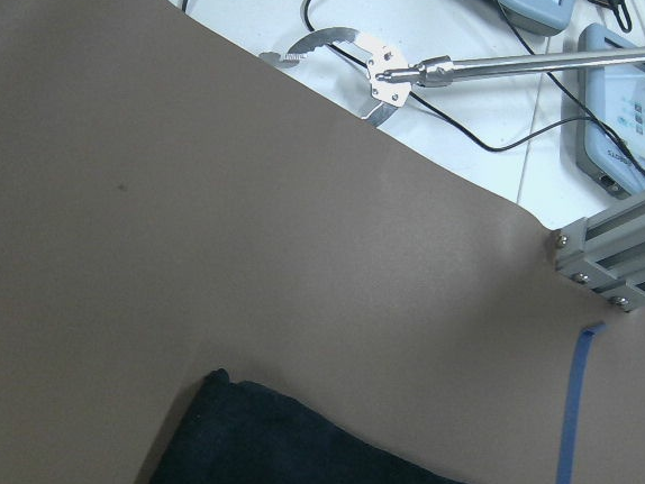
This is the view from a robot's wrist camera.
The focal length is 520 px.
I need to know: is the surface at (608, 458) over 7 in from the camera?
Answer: yes
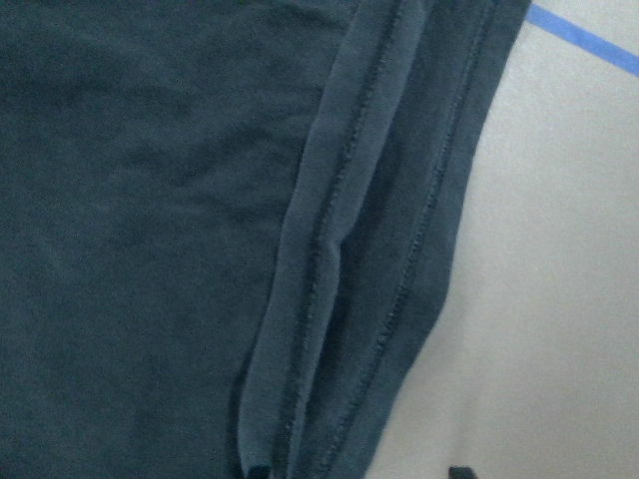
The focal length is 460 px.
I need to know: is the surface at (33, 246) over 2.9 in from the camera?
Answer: yes
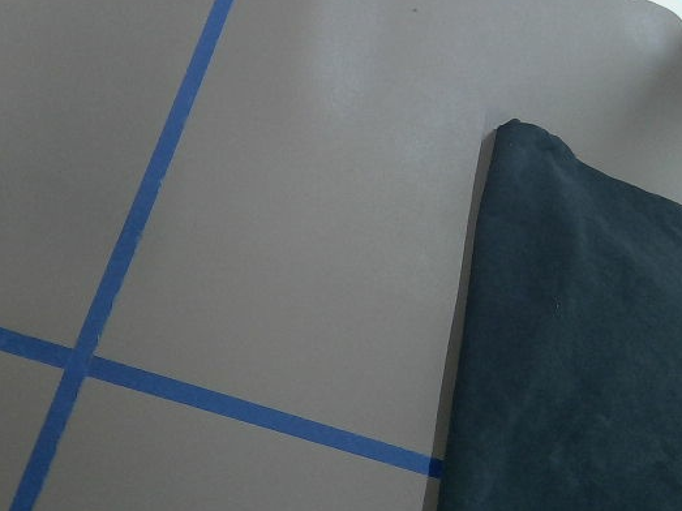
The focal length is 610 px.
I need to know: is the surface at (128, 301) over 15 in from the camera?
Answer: no
